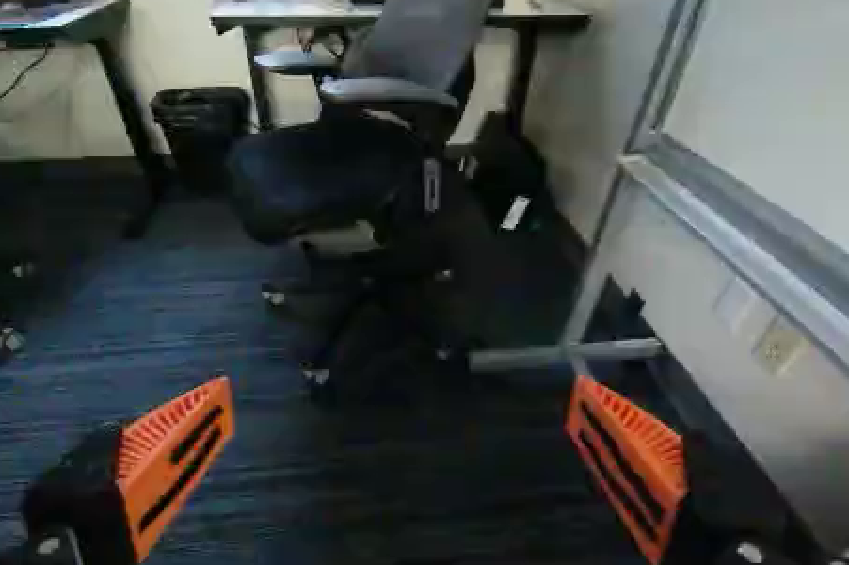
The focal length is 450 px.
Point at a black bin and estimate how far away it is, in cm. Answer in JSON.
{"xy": [200, 119], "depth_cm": 183.6}
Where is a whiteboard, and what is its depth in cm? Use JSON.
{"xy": [829, 89], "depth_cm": 50.8}
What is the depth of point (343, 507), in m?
0.985
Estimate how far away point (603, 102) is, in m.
1.498
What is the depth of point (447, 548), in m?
0.923
